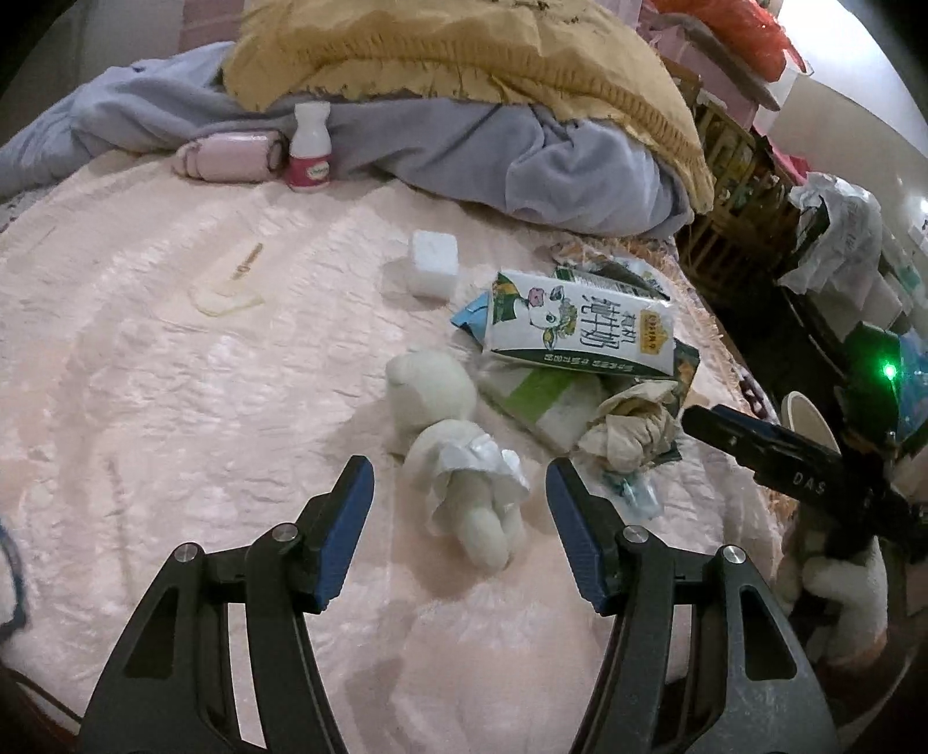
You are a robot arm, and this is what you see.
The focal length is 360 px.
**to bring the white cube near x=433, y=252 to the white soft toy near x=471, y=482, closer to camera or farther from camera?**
Closer.

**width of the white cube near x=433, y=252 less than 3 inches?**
Yes.

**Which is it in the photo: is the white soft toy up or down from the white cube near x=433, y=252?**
Down.

